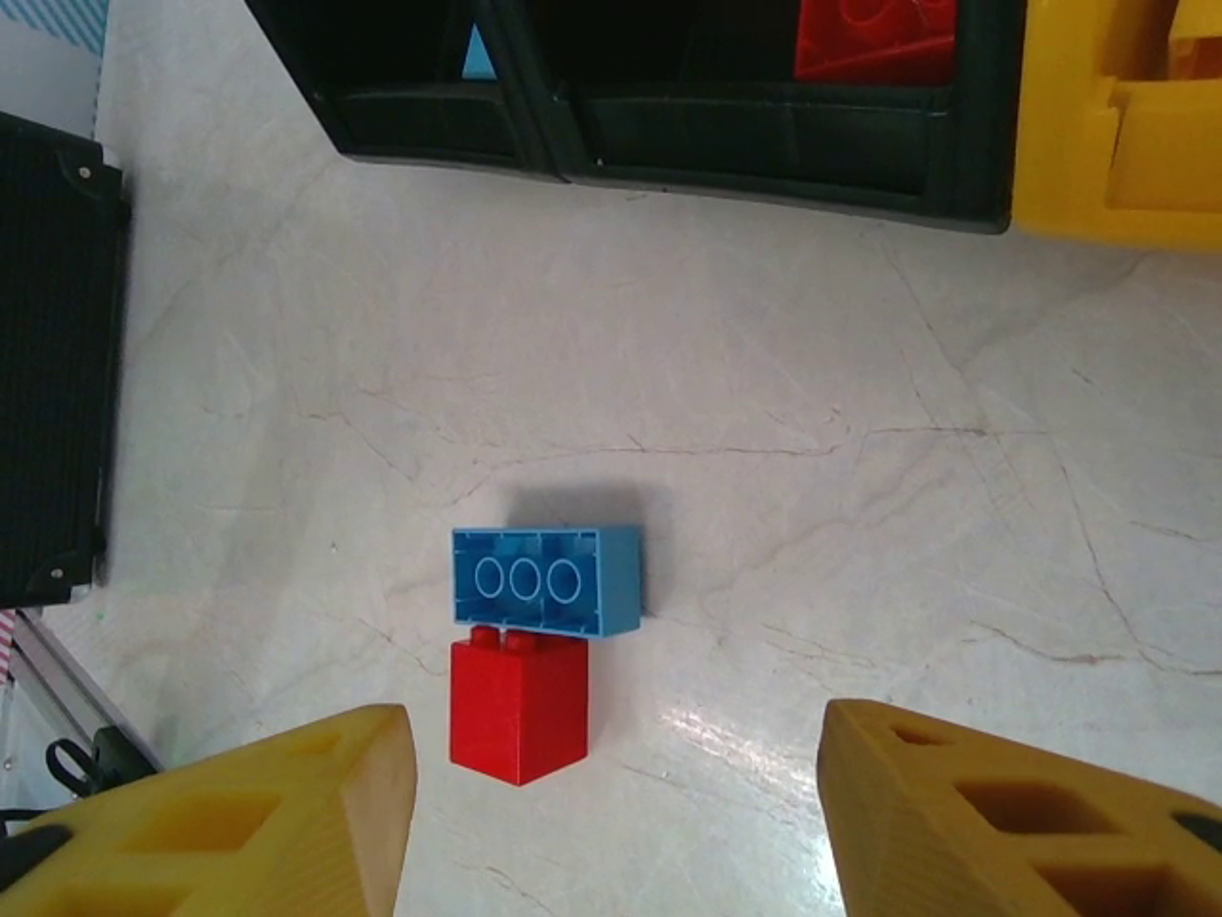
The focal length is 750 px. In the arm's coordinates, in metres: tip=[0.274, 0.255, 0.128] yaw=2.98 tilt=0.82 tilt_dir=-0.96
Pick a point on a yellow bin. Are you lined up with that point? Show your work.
Yellow bin: pixel (1117, 163)
Spot straight below the gripper: (896, 635)
Error right in the image ~ 0.054 m
Error up in the image ~ 0.087 m
Image right, in the arm's axes = (cos(yaw), sin(yaw)) = (cos(2.98), sin(2.98)) = (-0.987, 0.161)
Image up, in the arm's axes = (-sin(yaw), cos(yaw)) = (-0.161, -0.987)
Move = error right * image right + error up * image up = 0.054 * (-0.987, 0.161) + 0.087 * (-0.161, -0.987) = (-0.067, -0.077) m
New position = tip + move = (0.274, 0.255) + (-0.067, -0.077) = (0.207, 0.178) m
Distance to move = sqrt((-0.067)**2 + (-0.077)**2) = 0.102 m
Lined up (within 0.02 m)? 0.102 >= 0.02, so no
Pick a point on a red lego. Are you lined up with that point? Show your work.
Red lego: pixel (520, 688)
Spot straight below the gripper: (896, 635)
Error right in the image ~ -0.100 m
Error up in the image ~ -0.019 m
Image right, in the arm's axes = (cos(yaw), sin(yaw)) = (cos(2.98), sin(2.98)) = (-0.987, 0.161)
Image up, in the arm's axes = (-sin(yaw), cos(yaw)) = (-0.161, -0.987)
Move = error right * image right + error up * image up = -0.100 * (-0.987, 0.161) + (-0.019) * (-0.161, -0.987) = (0.102, 0.003) m
New position = tip + move = (0.274, 0.255) + (0.102, 0.003) = (0.376, 0.258) m
Distance to move = sqrt(0.102**2 + 0.003**2) = 0.102 m
Lined up (within 0.02 m)? 0.102 >= 0.02, so no
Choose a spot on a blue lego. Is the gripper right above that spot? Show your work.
Blue lego: pixel (545, 581)
Spot straight below the gripper: (896, 635)
Error right in the image ~ -0.098 m
Error up in the image ~ 0.012 m
Image right, in the arm's axes = (cos(yaw), sin(yaw)) = (cos(2.98), sin(2.98)) = (-0.987, 0.161)
Image up, in the arm's axes = (-sin(yaw), cos(yaw)) = (-0.161, -0.987)
Move = error right * image right + error up * image up = -0.098 * (-0.987, 0.161) + 0.012 * (-0.161, -0.987) = (0.095, -0.028) m
New position = tip + move = (0.274, 0.255) + (0.095, -0.028) = (0.369, 0.227) m
Distance to move = sqrt(0.095**2 + (-0.028)**2) = 0.099 m
Lined up (within 0.02 m)? 0.099 >= 0.02, so no
